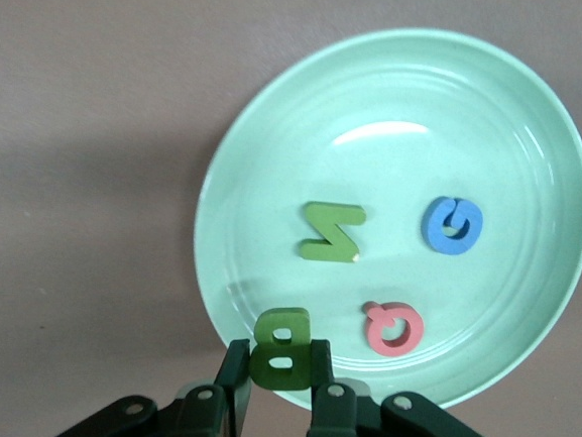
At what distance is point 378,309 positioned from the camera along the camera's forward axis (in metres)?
0.212

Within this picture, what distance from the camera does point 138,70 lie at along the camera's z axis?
18.2 cm

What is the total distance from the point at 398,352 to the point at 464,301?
4.8cm

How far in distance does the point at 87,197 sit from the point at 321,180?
0.381 feet

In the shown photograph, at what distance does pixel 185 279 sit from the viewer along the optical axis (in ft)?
0.687

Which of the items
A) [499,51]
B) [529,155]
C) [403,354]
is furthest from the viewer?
[403,354]

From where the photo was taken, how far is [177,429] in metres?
0.095

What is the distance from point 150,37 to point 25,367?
186 mm

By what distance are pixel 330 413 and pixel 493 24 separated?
19.2 cm

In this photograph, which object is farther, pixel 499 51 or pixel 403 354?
pixel 403 354

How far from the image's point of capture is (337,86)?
182 mm

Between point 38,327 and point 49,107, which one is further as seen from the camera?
point 38,327

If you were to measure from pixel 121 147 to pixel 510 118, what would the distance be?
19.2 cm

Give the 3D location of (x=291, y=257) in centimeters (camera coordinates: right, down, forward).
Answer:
(0.0, 2.1, 20.6)

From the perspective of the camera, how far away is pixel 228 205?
186 millimetres

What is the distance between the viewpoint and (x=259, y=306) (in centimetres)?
20.8

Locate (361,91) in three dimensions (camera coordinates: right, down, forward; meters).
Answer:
(0.034, -0.061, 0.186)

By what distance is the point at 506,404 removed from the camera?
0.247 meters

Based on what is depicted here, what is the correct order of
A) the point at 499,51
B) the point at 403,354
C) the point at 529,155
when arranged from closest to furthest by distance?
the point at 499,51 < the point at 529,155 < the point at 403,354

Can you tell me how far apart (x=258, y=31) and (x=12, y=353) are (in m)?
0.211

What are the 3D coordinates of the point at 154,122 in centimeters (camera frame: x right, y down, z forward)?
(-6.5, -4.6, 18.9)

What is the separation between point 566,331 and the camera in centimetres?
23.6

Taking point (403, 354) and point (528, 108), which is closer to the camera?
point (528, 108)
